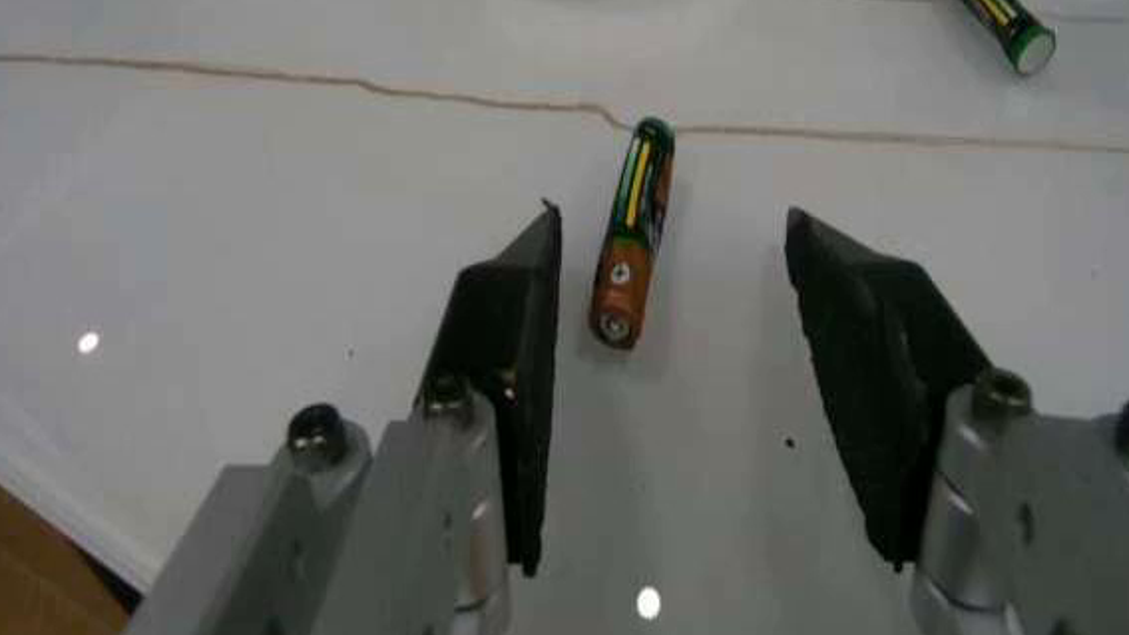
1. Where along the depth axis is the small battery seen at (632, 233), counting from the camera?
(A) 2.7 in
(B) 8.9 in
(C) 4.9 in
C
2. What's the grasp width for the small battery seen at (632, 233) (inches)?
0.4 in
